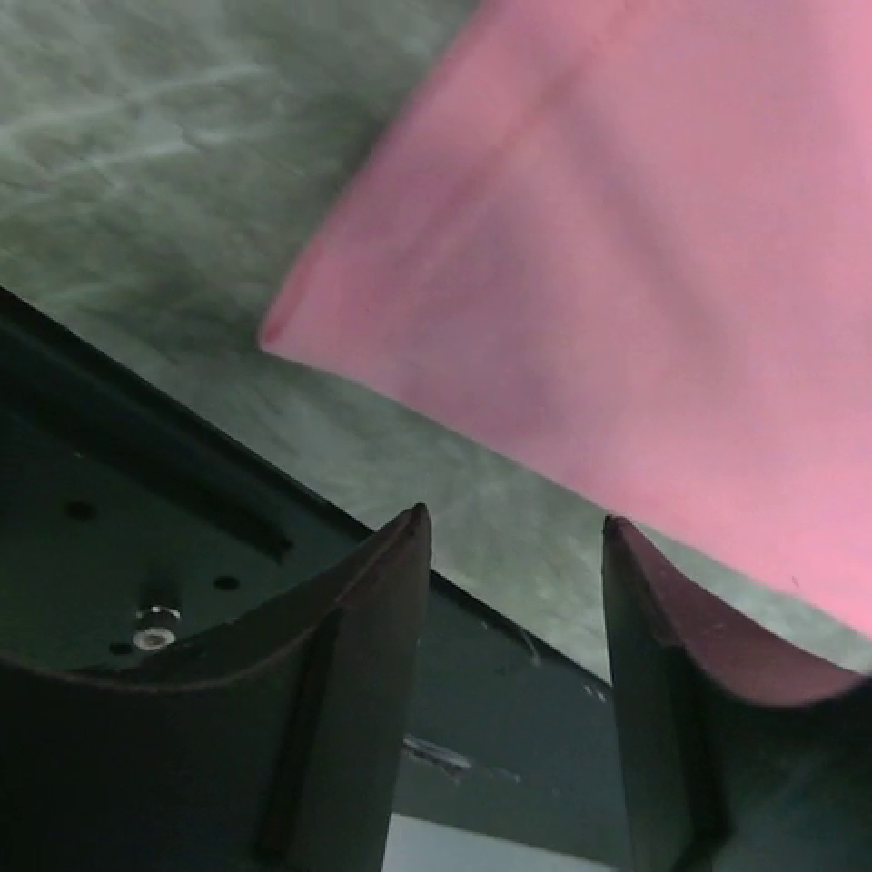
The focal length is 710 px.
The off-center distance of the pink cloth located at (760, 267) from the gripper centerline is 2.2 inches right.
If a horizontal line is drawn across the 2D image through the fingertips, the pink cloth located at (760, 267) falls above it.
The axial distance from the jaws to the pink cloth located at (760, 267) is 2.1 inches.
